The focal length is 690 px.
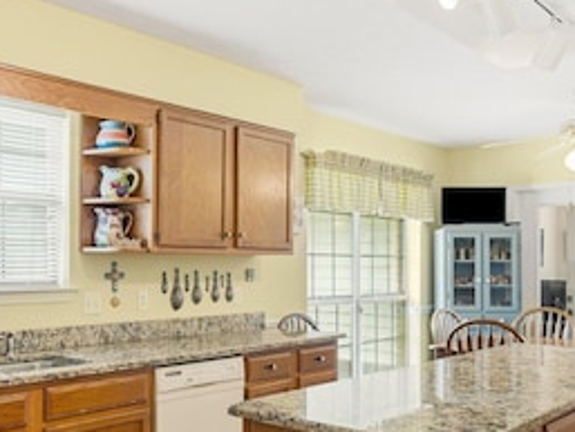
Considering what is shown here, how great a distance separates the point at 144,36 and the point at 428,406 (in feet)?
8.26

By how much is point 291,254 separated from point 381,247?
1949mm

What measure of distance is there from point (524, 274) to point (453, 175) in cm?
123

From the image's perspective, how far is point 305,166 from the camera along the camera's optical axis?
525 centimetres

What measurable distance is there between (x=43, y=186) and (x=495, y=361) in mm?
2219

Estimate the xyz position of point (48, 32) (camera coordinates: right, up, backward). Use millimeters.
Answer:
(-1138, 863, -3211)

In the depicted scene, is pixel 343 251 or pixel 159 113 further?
pixel 343 251

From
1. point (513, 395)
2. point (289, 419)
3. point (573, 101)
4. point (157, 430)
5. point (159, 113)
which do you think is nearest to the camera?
point (289, 419)

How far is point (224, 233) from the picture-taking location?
3849 mm

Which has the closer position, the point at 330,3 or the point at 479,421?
the point at 479,421

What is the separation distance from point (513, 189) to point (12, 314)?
5.15 m

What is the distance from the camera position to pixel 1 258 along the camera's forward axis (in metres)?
3.10

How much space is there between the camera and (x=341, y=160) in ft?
18.0

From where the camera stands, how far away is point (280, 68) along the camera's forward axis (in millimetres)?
4366

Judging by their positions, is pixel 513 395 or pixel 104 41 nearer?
pixel 513 395

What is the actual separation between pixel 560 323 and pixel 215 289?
333 cm

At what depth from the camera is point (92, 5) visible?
328cm

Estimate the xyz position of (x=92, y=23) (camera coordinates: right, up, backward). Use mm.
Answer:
(-978, 951, -3417)

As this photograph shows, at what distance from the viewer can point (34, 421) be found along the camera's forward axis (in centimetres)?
247

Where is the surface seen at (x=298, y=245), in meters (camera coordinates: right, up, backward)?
(0.06, -0.22, -4.95)

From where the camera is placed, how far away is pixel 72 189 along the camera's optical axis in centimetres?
337

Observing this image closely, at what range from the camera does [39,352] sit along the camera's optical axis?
10.0 ft

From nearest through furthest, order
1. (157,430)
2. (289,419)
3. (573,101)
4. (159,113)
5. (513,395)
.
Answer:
(289,419) → (513,395) → (157,430) → (159,113) → (573,101)
